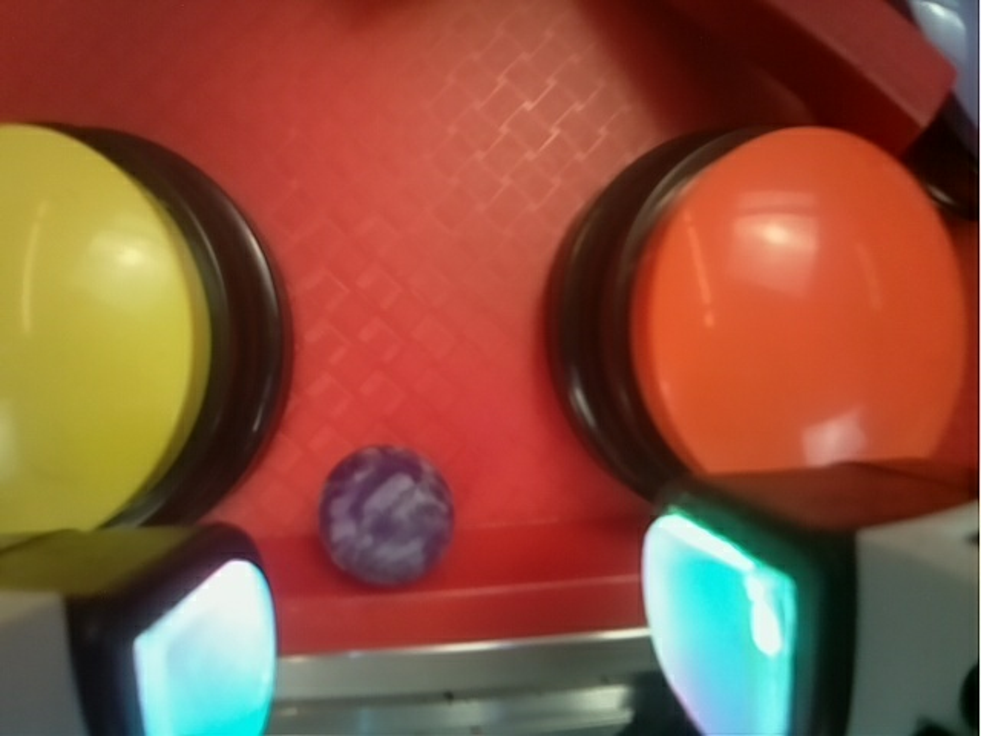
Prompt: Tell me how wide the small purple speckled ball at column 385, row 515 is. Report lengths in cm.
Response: Best guess: 2.4 cm.

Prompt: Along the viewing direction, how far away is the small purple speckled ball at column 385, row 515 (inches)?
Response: The depth is 3.4 in.

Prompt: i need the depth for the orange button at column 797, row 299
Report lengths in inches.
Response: About 3.3 in from the camera.

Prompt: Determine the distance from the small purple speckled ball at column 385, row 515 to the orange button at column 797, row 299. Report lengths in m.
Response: The distance is about 0.080 m.

